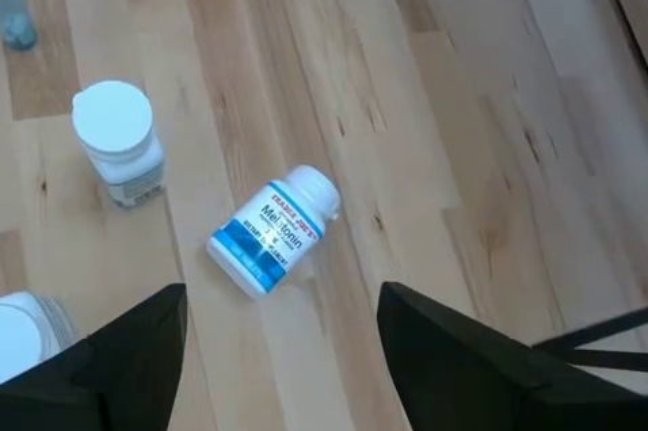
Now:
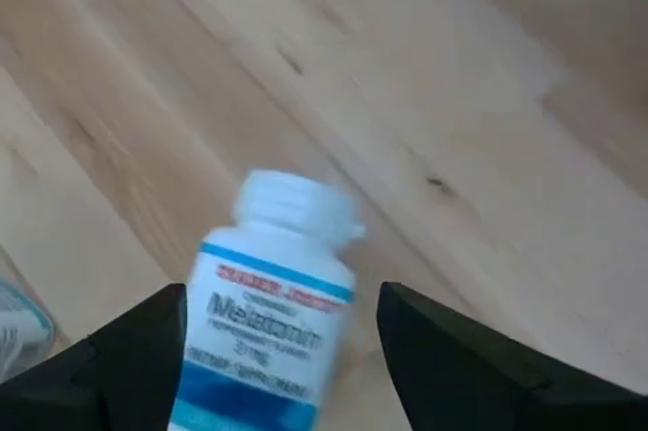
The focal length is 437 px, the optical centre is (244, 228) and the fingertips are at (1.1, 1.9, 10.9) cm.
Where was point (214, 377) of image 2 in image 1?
[250, 236]
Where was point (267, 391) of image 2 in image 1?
[270, 254]
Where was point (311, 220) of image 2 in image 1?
[320, 198]
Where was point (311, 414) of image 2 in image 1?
[283, 273]
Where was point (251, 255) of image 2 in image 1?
[290, 197]
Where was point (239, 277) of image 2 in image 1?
[280, 203]
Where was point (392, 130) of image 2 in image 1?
[370, 184]
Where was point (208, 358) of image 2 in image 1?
[251, 227]
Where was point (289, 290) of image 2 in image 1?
[299, 219]
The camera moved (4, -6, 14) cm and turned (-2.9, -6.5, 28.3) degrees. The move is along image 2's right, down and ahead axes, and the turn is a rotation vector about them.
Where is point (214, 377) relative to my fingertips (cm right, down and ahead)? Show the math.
Match in image 1: (250, 236)
Lens distortion: small
Without the rotation = (250, 236) rotated by (2.9, 6.5, -28.3) degrees = (296, 199)
Parallax in y = 199 − 377 = -178 px
Pixels from centre = 199 − 228 = -29 px
Depth = (focal length × move down − pixels from centre × move ahead) ÷ parallax = (437 × (-6) − (-29) × 14) ÷ (-178) = (-2622 − (-406)) ÷ (-178) = -2216 ÷ (-178) = 12.4 cm
Right of the camera = (x − centre x) × depth ÷ focal length = (214 − 244) × 12.4 ÷ 437 = -0.9 cm
Down from the camera = (y − centre y) × depth ÷ focal length = (377 − 228) × 12.4 ÷ 437 = 4.2 cm
Offset = (right, down, depth) − fingertips = (-0.9, 4.2, 12.4) − (1.1, 1.9, 10.9) = (-2.0, 2.3, 1.5) cm
Between the fingers? no
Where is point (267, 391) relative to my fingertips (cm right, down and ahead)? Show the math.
Match in image 1: (270, 254)
Lens distortion: small
Without the rotation = (270, 254) rotated by (2.9, 6.5, -28.3) degrees = (322, 205)
Parallax in y = 205 − 391 = -186 px
Pixels from centre = 205 − 228 = -23 px
Depth = (focal length × move down − pixels from centre × move ahead) ÷ parallax = (437 × (-6) − (-23) × 14) ÷ (-186) = (-2622 − (-322)) ÷ (-186) = -2300 ÷ (-186) = 12.4 cm
Right of the camera = (x − centre x) × depth ÷ focal length = (267 − 244) × 12.4 ÷ 437 = 0.7 cm
Down from the camera = (y − centre y) × depth ÷ focal length = (391 − 228) × 12.4 ÷ 437 = 4.6 cm
Offset = (right, down, depth) − fingertips = (0.7, 4.6, 12.4) − (1.1, 1.9, 10.9) = (-0.4, 2.7, 1.5) cm
Between the fingers? no
